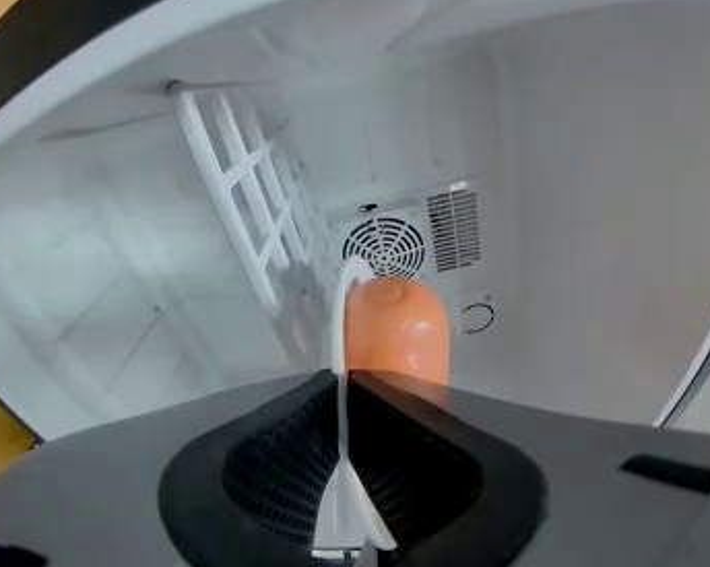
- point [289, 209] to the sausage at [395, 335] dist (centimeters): 9.1
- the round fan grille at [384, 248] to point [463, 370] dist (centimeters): 18.5
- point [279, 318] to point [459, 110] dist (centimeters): 22.1
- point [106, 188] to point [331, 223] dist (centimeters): 22.3
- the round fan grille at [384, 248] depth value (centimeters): 29.6
